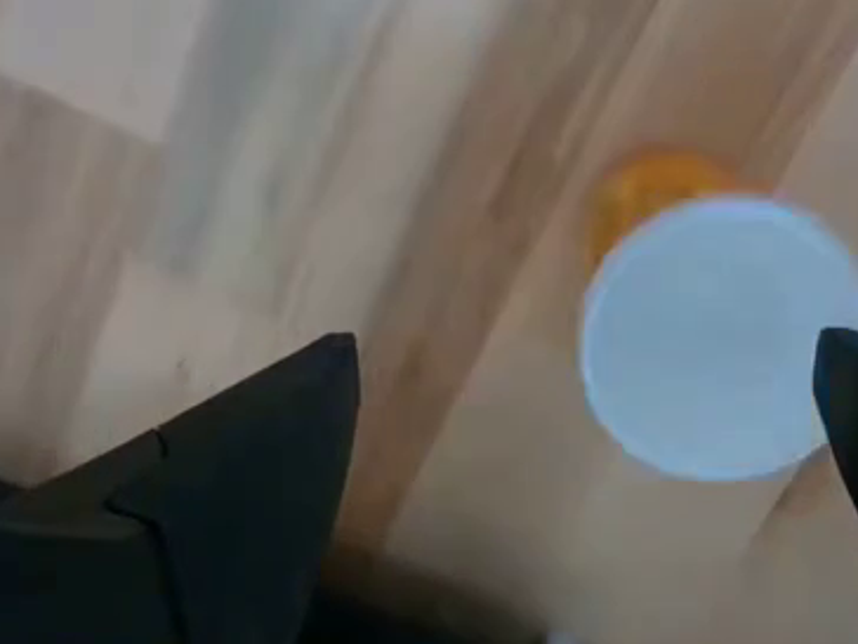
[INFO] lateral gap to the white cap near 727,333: right 2.1 cm
